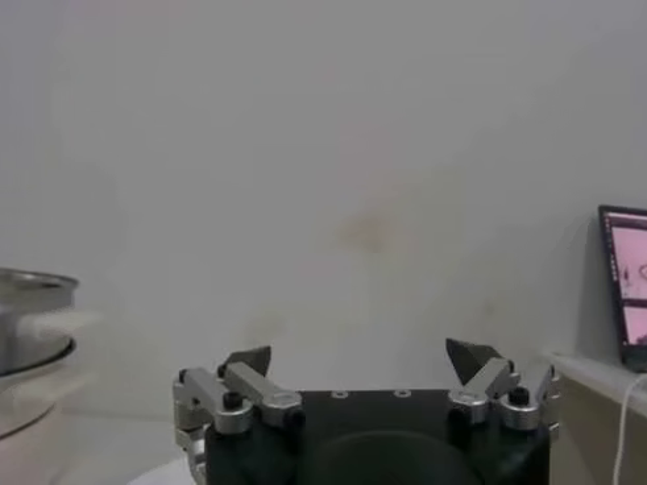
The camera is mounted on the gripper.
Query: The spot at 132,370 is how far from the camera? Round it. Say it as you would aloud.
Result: sixty-nine centimetres
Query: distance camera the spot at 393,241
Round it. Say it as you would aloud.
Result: sixty-nine centimetres
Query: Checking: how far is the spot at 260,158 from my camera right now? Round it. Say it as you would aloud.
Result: seventy centimetres
